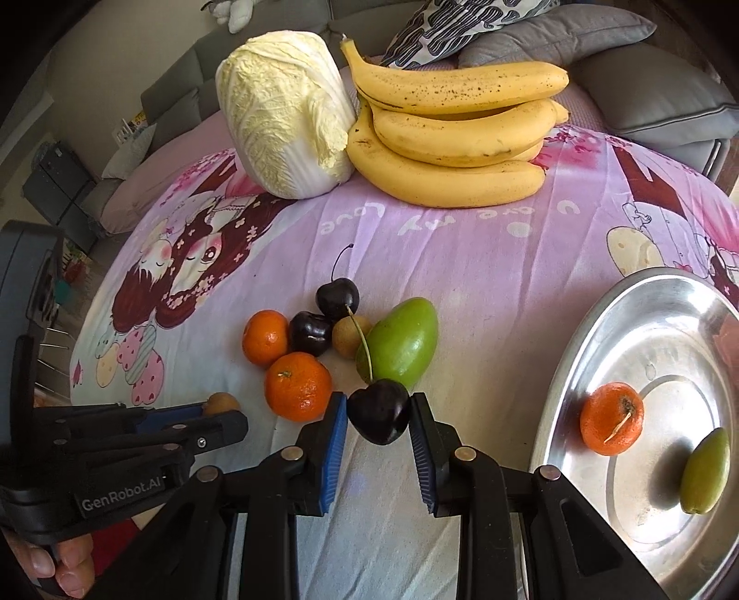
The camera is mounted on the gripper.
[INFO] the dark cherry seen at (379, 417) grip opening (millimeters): 27
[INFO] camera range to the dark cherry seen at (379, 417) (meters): 0.111
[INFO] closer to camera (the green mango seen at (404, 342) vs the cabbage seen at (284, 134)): green mango
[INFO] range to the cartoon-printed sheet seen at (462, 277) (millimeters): 175
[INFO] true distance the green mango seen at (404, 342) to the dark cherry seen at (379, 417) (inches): 1.7
